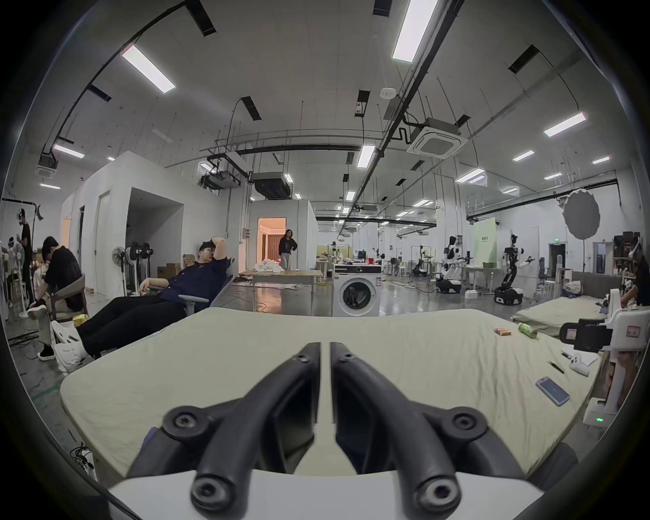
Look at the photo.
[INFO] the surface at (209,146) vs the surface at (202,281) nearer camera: The surface at (202,281)
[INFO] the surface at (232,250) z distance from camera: 21.1ft
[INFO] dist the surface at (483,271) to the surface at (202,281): 19.5ft
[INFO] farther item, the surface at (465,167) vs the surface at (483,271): The surface at (465,167)
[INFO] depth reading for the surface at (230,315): 3.5ft
